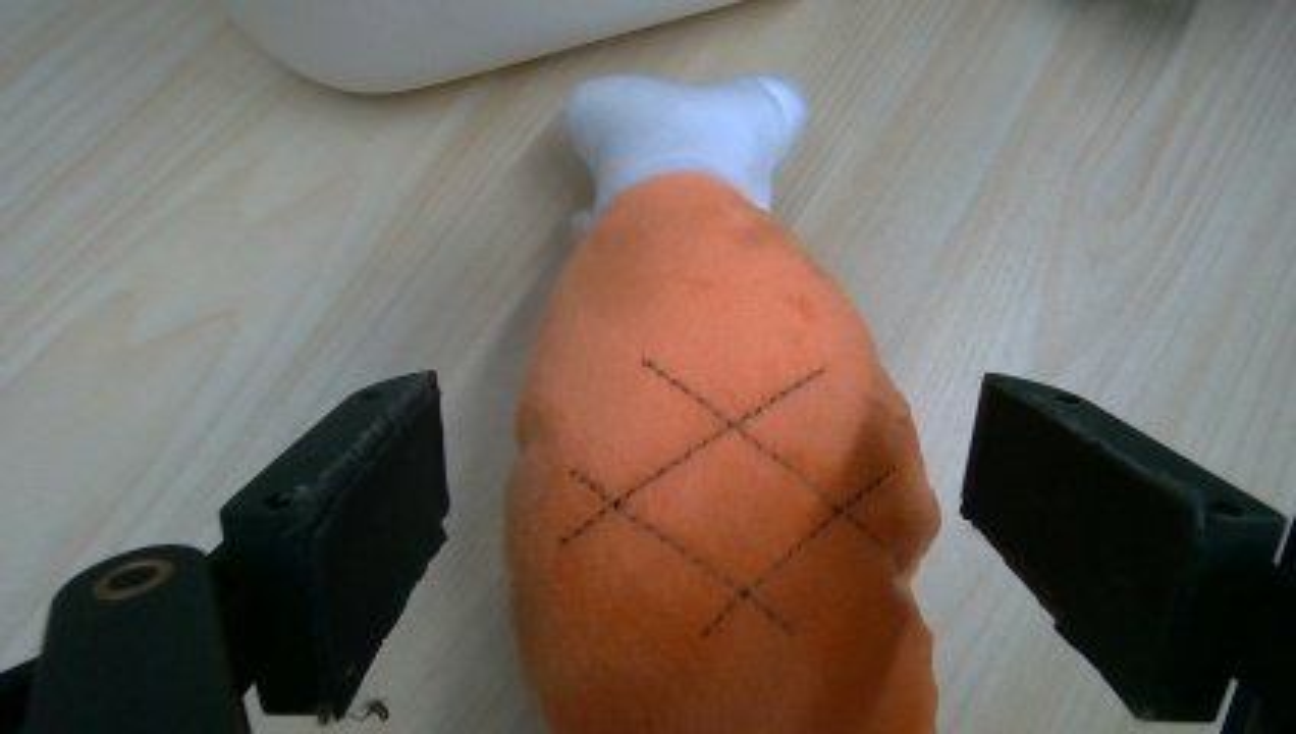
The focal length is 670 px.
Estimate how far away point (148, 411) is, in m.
0.144
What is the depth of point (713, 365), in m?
0.108
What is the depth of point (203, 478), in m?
0.142
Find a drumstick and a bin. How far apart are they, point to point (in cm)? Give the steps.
Drumstick: pixel (719, 460), depth ≈ 10.2 cm
Bin: pixel (429, 41), depth ≈ 14.4 cm
Difference across the image ≈ 10.4 cm
Depth difference = 14.4 − 10.2 = 4.2 cm
Total distance = √(difference across the image² + depth difference²) = √(10.4² + 4.2²) = 11.2 cm
